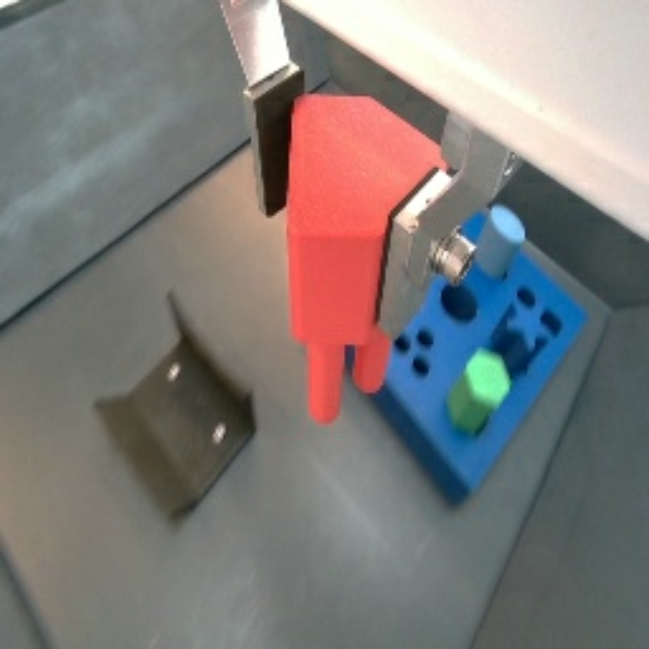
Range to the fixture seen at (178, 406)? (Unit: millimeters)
416 mm
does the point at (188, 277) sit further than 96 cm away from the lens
no
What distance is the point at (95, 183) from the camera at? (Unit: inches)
19.2 in
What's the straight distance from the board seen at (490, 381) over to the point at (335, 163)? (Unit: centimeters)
27.7 cm
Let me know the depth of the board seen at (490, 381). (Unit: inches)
13.7 in
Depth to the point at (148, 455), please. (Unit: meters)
0.377 m
